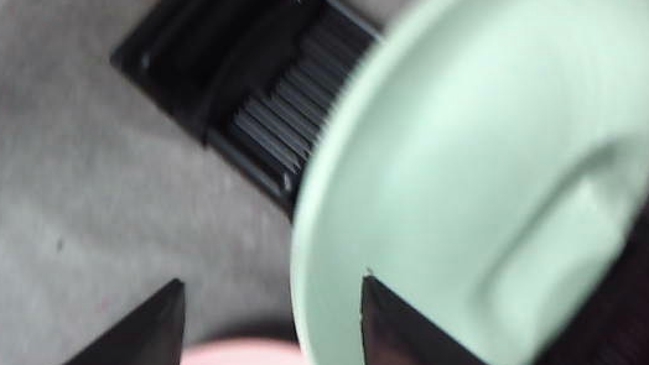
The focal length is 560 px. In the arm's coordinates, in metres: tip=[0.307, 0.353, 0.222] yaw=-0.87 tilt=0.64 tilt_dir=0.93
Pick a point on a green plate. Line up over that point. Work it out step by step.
Green plate: at (478, 176)
Where the gripper would land: (300, 300)
Error right in the picture: about 0.070 m
Error up in the picture: about 0.053 m
Picture right, in the arm's axes = (cos(yaw), sin(yaw)) = (cos(-0.87), sin(-0.87)) = (0.645, -0.764)
Picture up, in the arm's axes = (-sin(yaw), cos(yaw)) = (0.764, 0.645)
Move = error right * picture right + error up * picture up = 0.070 * (0.645, -0.764) + 0.053 * (0.764, 0.645) = (0.086, -0.019) m
Target = tip + move = (0.307, 0.353) + (0.086, -0.019) = (0.393, 0.334) m
Distance to move = sqrt(0.086^2 + (-0.019)^2) = 0.088 m
Lined up before the move (within 0.02 m)? 0.088 >= 0.02, so no
